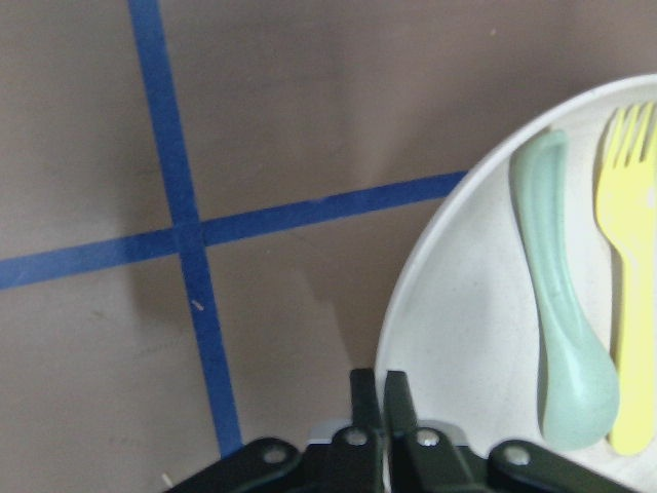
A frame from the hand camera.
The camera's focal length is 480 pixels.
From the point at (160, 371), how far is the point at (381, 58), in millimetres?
approx 160 millimetres
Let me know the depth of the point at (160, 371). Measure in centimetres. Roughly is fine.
It's about 20 centimetres away.
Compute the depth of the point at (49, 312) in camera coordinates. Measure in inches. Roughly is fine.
The point at (49, 312) sits about 7 inches away.
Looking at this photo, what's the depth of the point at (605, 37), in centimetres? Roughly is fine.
Its depth is about 23 centimetres.
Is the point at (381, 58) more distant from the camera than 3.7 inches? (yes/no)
yes
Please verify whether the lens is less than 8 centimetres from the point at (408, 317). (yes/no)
no
